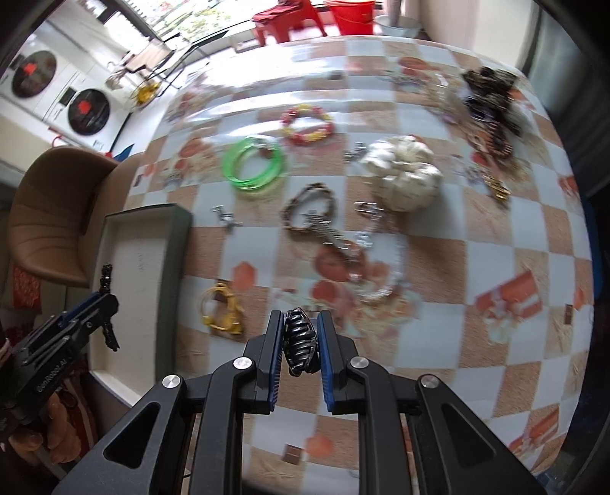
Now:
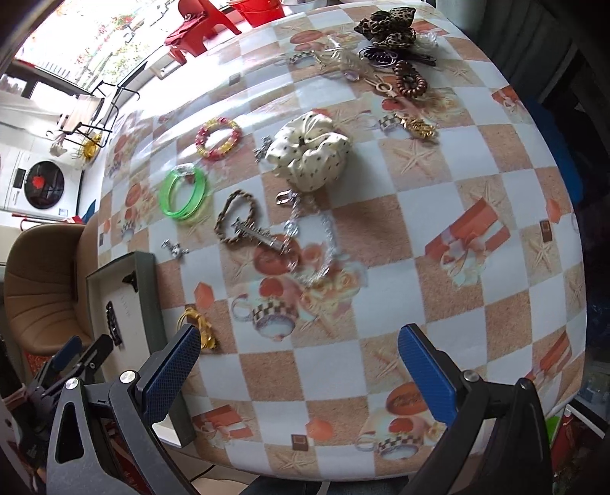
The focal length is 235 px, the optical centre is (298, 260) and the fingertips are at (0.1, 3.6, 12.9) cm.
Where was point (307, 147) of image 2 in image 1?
[403, 168]
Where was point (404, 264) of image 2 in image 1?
[455, 308]
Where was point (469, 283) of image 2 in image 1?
[501, 342]
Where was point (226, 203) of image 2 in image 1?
[301, 191]
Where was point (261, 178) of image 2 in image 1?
[345, 179]
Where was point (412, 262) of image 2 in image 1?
[462, 308]
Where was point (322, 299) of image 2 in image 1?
[373, 318]
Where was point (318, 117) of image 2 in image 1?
[421, 145]
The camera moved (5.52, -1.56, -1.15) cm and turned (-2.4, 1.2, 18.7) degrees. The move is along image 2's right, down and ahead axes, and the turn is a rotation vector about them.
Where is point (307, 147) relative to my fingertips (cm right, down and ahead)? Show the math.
Match in image 1: (403, 168)
Lens distortion: too large to triangulate
Depth by eye ≈ 20.5 cm
Right of the camera ≈ 0.8 cm
Down from the camera ≈ -10.7 cm
From the fingertips = (right, down, depth) - fingertips = (0.8, -10.7, 20.5) - (0.1, 3.6, 12.9) = (0.7, -14.3, 7.6) cm
Would the fingertips close on that exact spot? no
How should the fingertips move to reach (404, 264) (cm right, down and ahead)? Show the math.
Match in image 1: (455, 308)
Lens distortion: too large to triangulate
Depth by eye ≈ 20.1 cm
Right of the camera ≈ 9.7 cm
Down from the camera ≈ 0.4 cm
From the fingertips = (right, down, depth) - fingertips = (9.7, 0.4, 20.1) - (0.1, 3.6, 12.9) = (9.6, -3.2, 7.2) cm
Would the fingertips close on that exact spot? no
